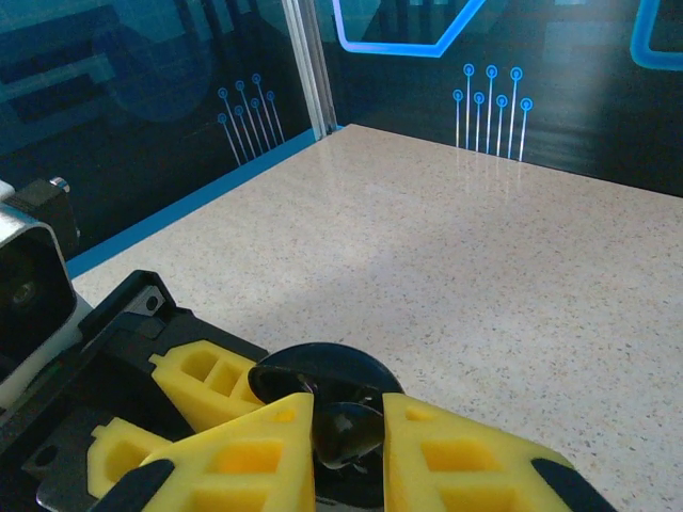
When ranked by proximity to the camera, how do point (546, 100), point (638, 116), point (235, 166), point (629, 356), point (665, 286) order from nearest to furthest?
point (629, 356) → point (665, 286) → point (638, 116) → point (546, 100) → point (235, 166)

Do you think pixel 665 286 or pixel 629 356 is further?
pixel 665 286

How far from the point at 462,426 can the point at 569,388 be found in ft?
1.053

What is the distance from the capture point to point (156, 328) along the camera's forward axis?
146 millimetres

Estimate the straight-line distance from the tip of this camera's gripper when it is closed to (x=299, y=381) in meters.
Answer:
0.026

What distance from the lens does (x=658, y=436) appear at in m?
0.298

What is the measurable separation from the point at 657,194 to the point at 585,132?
11.5 centimetres

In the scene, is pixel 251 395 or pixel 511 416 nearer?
pixel 251 395

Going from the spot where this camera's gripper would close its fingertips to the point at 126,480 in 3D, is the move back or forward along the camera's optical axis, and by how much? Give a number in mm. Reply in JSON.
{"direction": "back", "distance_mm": 35}

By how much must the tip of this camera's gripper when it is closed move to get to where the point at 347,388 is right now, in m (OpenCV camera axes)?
(0.000, 0.000, 0.018)

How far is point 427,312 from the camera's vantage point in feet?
1.410

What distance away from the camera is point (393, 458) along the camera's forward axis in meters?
0.068

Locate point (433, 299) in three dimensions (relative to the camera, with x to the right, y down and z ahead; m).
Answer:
(0.096, 0.041, 0.441)

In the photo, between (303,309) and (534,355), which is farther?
(303,309)

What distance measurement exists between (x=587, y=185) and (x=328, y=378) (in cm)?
56.2

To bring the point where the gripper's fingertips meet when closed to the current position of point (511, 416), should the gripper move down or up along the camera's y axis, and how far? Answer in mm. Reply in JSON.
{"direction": "down", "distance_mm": 89}

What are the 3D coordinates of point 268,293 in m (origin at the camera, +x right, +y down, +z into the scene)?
(-0.088, 0.040, 0.495)

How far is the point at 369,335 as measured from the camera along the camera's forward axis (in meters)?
0.420

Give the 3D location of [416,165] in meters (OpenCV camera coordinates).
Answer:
(0.118, -0.152, 0.671)

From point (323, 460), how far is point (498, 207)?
51.3 cm

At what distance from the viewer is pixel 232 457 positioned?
7.1cm

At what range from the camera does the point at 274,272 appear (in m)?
0.526

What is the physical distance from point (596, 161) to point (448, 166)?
0.199 m

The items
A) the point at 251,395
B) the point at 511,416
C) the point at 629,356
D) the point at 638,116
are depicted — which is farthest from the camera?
the point at 638,116

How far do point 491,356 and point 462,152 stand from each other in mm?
407

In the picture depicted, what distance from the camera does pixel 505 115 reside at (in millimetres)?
607

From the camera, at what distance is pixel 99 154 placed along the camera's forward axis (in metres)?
0.638
